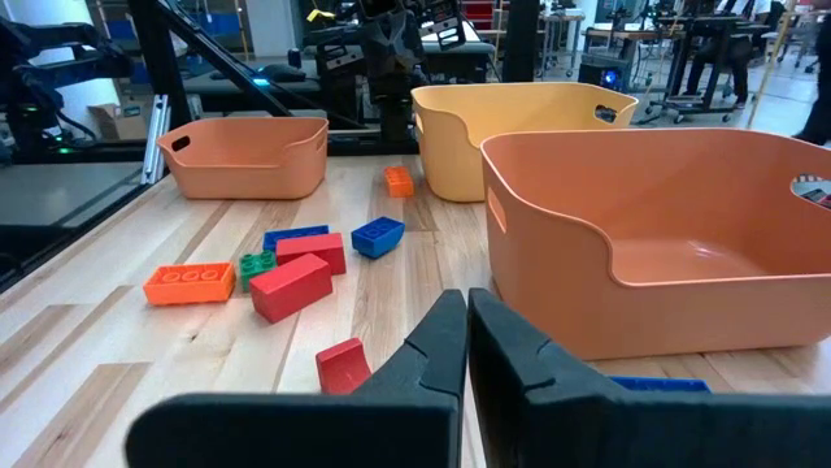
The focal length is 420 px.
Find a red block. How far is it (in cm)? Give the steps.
Pixel: (287, 287)
Edge pixels: (254, 305), (329, 268)
Span in the image = sqrt((329 - 254)**2 + (305 - 268)**2) = 84 px
Actual span ~ 6.6 cm
Depth = focal length * actual span / span in the image = 420 * 6.6 / 84 = 33.0 cm
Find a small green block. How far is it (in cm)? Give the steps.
Pixel: (255, 264)
Edge pixels: (241, 277), (270, 251)
Span in the image = sqrt((270 - 241)**2 + (277 - 251)**2) = 39 px
Actual span ~ 3.5 cm
Depth = focal length * actual span / span in the image = 420 * 3.5 / 39 = 37.7 cm
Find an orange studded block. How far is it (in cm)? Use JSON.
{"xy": [179, 284], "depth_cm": 34.5}
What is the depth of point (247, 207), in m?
0.534
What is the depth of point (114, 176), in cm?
65.3
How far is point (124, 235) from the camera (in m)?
0.469
